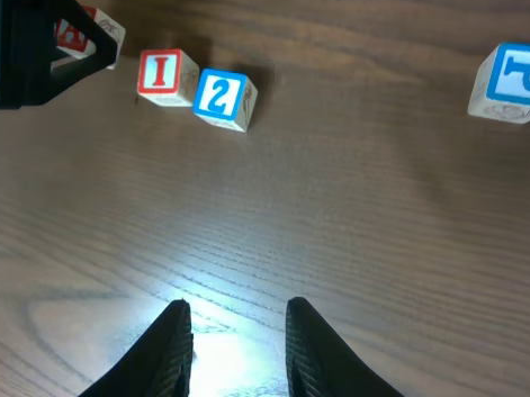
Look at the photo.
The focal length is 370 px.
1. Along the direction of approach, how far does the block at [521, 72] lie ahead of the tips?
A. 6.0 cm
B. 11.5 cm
B
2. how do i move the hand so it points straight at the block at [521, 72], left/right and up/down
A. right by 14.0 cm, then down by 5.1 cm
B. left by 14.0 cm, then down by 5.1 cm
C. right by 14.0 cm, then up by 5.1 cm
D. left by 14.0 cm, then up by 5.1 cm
C
